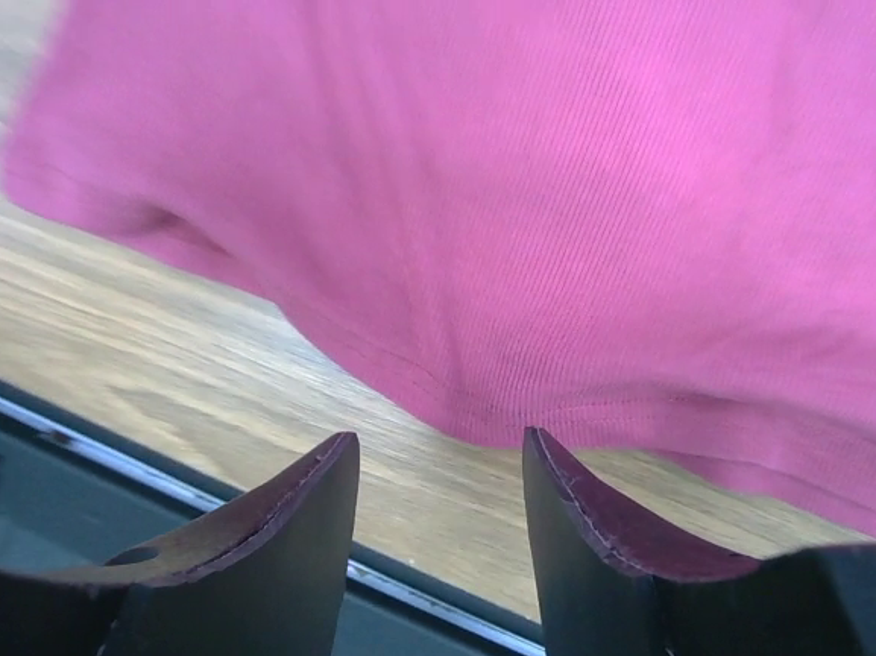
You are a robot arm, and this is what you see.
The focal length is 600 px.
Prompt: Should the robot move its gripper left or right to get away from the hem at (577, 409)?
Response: left

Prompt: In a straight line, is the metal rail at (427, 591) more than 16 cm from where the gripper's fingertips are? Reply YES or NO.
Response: NO

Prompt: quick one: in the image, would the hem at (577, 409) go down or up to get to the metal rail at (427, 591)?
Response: down

